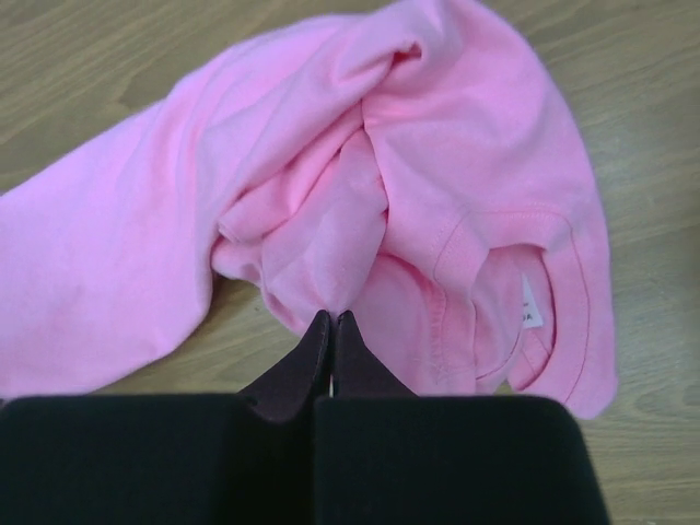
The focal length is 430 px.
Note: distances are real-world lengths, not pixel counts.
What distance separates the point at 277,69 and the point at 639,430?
282 mm

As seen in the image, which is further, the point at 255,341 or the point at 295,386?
the point at 255,341

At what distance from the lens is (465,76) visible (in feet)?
0.681

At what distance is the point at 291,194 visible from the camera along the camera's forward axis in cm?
22.3

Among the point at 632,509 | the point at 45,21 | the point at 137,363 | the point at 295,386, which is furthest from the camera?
the point at 45,21

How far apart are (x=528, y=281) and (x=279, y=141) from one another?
147 millimetres

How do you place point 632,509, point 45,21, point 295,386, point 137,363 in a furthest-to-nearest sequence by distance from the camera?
point 45,21 > point 137,363 > point 632,509 > point 295,386

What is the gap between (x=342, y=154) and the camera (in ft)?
0.713

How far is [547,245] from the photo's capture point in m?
0.212

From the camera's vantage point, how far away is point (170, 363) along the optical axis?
12.50 inches

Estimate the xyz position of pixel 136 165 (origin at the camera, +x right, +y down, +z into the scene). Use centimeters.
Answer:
(-14.7, -6.7, 28.9)

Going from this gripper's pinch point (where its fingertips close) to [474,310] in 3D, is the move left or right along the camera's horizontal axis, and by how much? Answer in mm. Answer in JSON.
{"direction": "right", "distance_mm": 66}

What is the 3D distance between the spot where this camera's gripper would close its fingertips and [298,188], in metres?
0.096

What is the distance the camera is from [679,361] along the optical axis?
22.7 cm

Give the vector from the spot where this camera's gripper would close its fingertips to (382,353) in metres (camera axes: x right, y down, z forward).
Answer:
(0.020, 0.022, 0.054)

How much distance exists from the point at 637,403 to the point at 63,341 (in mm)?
384

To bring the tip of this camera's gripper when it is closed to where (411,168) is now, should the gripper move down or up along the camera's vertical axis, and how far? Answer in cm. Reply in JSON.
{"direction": "up", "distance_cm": 6.6}

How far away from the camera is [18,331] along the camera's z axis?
32.6cm

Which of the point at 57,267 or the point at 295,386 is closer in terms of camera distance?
the point at 295,386

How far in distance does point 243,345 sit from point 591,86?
265 millimetres

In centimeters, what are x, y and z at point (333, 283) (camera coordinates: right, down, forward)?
(-0.8, 0.8, 17.4)

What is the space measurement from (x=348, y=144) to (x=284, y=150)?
1.29 inches

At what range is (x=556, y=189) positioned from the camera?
8.22 inches

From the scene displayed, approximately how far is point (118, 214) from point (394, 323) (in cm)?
21.7

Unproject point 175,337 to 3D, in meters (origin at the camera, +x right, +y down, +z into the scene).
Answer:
(-0.123, 0.050, 0.295)

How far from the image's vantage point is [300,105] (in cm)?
20.1

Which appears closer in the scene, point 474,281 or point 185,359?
point 474,281
